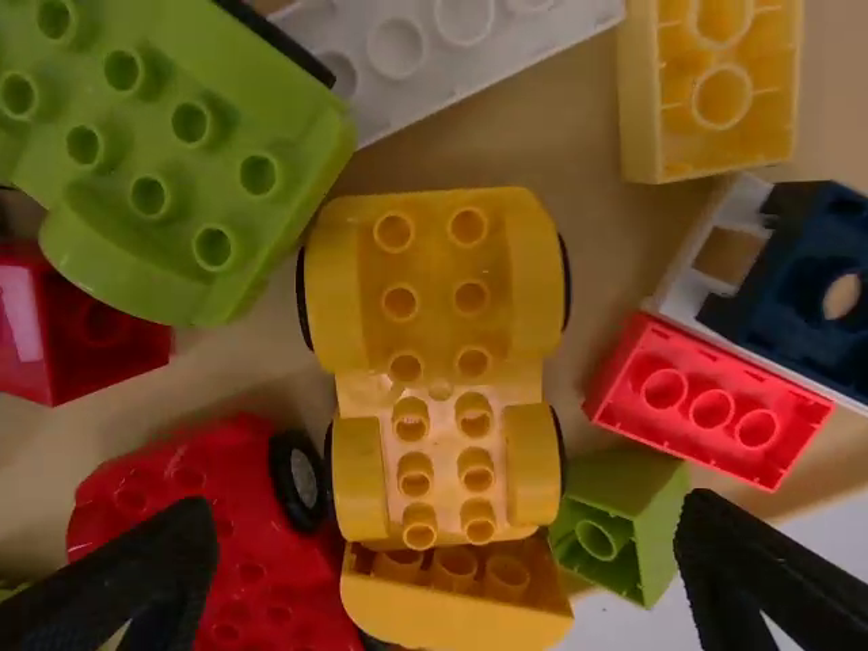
[request] In the real world, how long is the red block at (708, 399) (centimeters)? Format: JSON
[reply] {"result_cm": 6}
[request] Find the true width of the red block at (708, 399). Answer in centimeters. Format: JSON
[reply] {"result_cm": 3}
[request] Where along the depth axis is the pale yellow block at (712, 88), counting from the camera (centimeters)? Format: JSON
[reply] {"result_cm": 12}
[request] Quick one: depth of the green block at (617, 521) (centimeters)? Format: JSON
[reply] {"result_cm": 15}
